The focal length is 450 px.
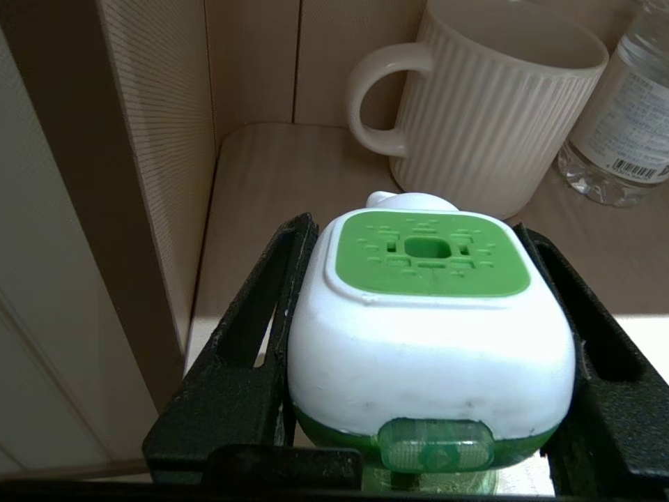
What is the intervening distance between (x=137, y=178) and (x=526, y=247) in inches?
3.83

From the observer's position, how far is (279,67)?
288mm

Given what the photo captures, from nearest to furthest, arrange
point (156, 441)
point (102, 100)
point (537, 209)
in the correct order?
point (156, 441), point (102, 100), point (537, 209)

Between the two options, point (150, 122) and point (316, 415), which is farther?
point (150, 122)

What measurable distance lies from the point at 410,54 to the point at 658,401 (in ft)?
0.64

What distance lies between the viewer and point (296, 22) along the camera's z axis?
0.27 meters

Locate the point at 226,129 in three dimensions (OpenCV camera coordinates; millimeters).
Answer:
(-70, -80, 303)

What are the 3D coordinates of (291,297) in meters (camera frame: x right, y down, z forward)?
(-0.008, 0.009, 0.091)

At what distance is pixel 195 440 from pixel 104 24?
81mm

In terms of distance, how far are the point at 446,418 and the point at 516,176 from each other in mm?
202

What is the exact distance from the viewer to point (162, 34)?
138 millimetres

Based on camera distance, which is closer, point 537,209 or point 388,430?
point 388,430

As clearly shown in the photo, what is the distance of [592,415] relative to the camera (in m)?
0.07

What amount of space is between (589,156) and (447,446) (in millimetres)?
285

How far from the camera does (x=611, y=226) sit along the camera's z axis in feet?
0.93

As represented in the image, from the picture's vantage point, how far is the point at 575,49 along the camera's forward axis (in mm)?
233

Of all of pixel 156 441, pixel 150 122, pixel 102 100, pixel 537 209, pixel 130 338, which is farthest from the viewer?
pixel 537 209

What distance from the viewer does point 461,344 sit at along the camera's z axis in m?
0.07

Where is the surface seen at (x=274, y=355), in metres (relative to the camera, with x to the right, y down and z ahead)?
(-0.010, 0.018, 0.079)

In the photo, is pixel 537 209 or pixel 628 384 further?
pixel 537 209

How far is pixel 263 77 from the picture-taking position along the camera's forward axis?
293mm

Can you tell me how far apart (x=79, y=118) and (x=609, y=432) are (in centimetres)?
12.0

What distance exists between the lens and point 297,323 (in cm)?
7.8
